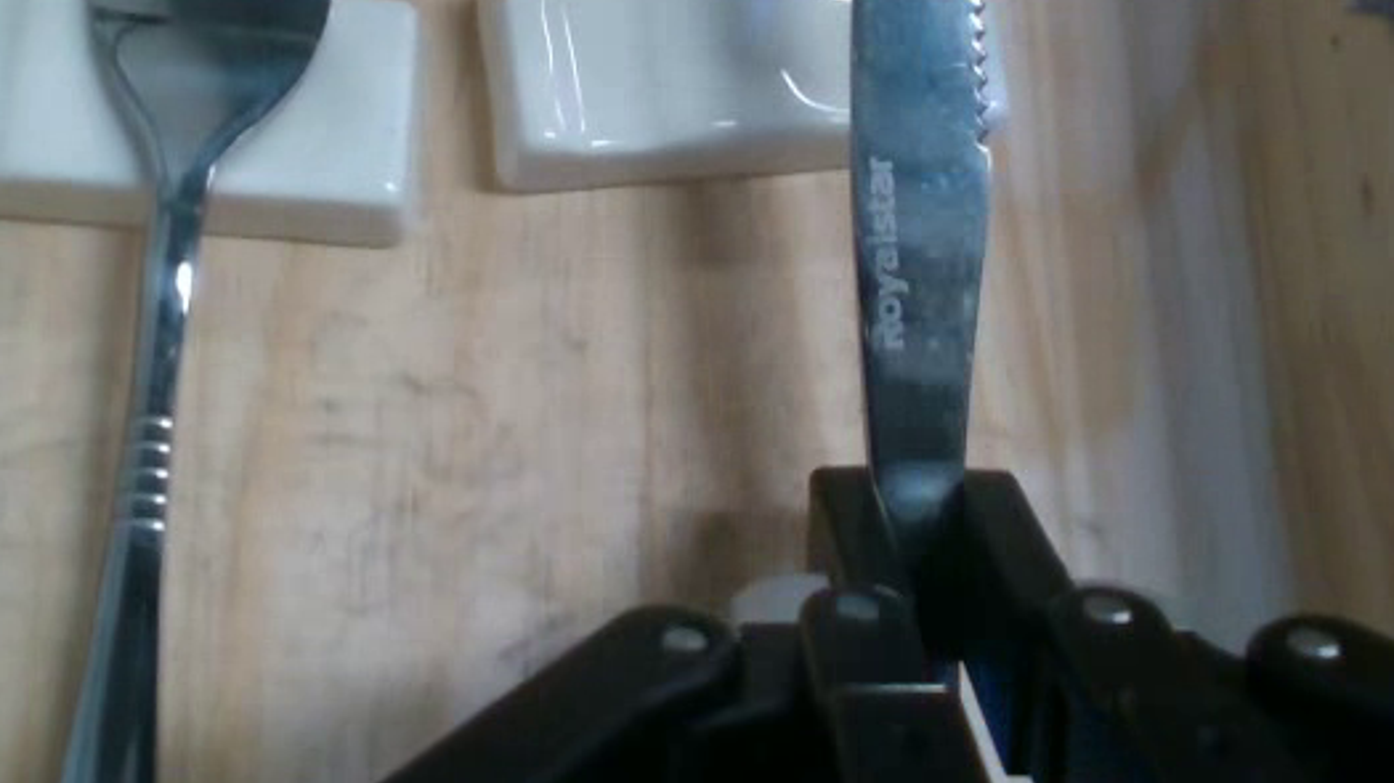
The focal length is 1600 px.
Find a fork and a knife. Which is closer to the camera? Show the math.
Fork: at (187, 195), depth ≈ 21.4 cm
Knife: at (917, 195), depth ≈ 17.9 cm
Depths: 17.9 < 21.4
Closer: knife
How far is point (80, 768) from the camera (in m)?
0.202
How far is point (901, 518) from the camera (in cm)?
17.8
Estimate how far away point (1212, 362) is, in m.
0.247
